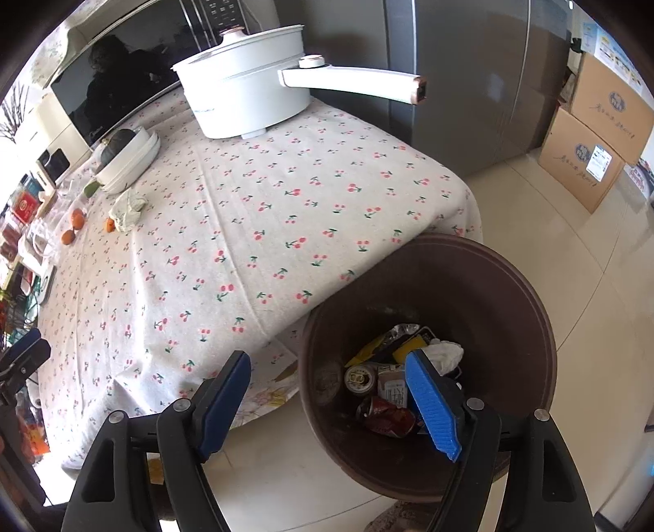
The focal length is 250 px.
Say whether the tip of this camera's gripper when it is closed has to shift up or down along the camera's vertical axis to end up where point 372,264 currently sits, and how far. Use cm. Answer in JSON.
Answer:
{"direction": "up", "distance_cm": 5.7}

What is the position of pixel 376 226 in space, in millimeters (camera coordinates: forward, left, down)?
(222, -44, -56)

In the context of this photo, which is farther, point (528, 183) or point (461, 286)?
point (528, 183)

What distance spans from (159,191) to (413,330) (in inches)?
19.52

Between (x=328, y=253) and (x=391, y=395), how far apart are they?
0.905 ft

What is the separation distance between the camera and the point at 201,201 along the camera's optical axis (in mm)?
285

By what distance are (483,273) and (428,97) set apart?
13.26 inches

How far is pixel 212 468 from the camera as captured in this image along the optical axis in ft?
1.34

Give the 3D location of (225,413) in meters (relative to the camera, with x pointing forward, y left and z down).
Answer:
(0.079, 0.038, 0.046)

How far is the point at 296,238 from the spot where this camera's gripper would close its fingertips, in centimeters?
13.3

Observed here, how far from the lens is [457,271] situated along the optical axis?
271 mm

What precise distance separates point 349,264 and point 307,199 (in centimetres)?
9.7

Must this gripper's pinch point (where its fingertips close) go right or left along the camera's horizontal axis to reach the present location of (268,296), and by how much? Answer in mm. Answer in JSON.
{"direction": "left", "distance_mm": 50}

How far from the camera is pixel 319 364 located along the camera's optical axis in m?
0.24

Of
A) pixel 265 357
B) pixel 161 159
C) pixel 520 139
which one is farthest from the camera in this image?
pixel 520 139

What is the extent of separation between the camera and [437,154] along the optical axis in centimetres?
47.4

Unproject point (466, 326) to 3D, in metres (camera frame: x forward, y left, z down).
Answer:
(0.330, -0.205, 0.057)

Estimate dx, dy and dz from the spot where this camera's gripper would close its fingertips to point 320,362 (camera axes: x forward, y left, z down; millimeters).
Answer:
(116, 10, 39)

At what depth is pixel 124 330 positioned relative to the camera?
0.735 ft

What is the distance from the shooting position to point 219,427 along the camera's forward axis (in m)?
0.07

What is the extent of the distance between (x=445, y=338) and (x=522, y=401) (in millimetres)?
214

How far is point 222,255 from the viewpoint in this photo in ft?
0.76

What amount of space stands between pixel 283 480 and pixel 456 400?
49.2 centimetres

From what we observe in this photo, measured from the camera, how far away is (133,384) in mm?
179

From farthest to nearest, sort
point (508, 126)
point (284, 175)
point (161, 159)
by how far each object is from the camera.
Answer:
point (508, 126) > point (161, 159) > point (284, 175)

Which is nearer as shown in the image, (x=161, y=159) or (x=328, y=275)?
(x=328, y=275)

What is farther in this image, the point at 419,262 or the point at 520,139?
the point at 520,139
